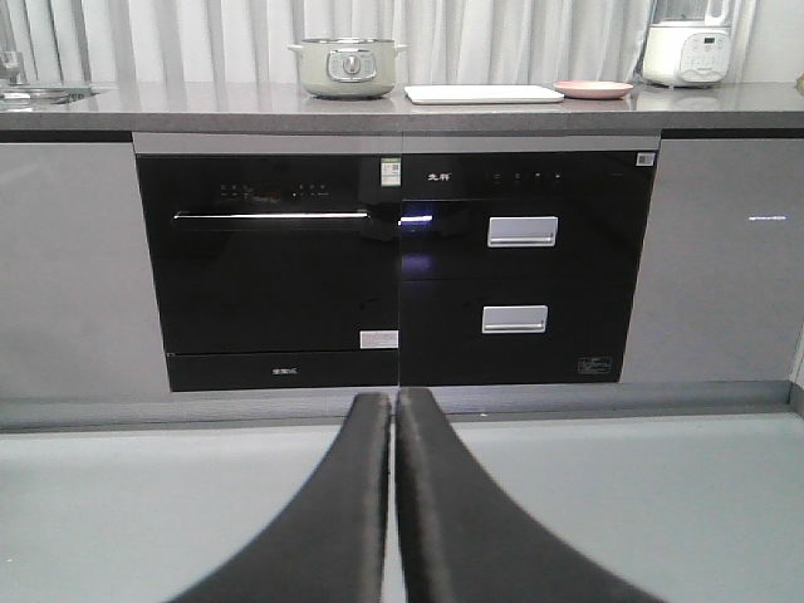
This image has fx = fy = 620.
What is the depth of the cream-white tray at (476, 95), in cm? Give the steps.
Actual size ≈ 38.5 cm
Endpoints: (406, 95), (563, 95)
Size in the image = 563 − 406 = 157 px
Depth = focal length × actual size ÷ size in the image = 620 × 38.5 ÷ 157 = 152.0 cm
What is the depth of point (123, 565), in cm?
123.1
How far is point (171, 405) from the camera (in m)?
1.634
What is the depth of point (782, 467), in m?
1.505
